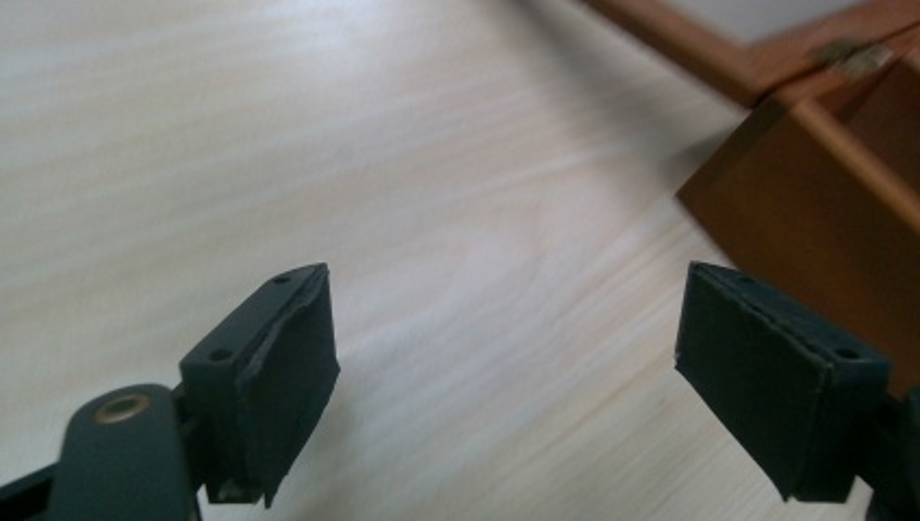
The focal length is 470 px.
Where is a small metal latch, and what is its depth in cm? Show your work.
Location: (853, 57)
Endpoints: (815, 50), (883, 64)
Apparent size = √((883 − 815)² + (64 − 50)²) = 69 px
Physical size ≈ 2.1 cm
Depth = focal length × physical size / apparent size = 470 × 2.1 / 69 = 14.3 cm
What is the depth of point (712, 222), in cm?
16.3
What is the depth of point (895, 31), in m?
0.156
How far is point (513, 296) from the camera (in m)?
0.143
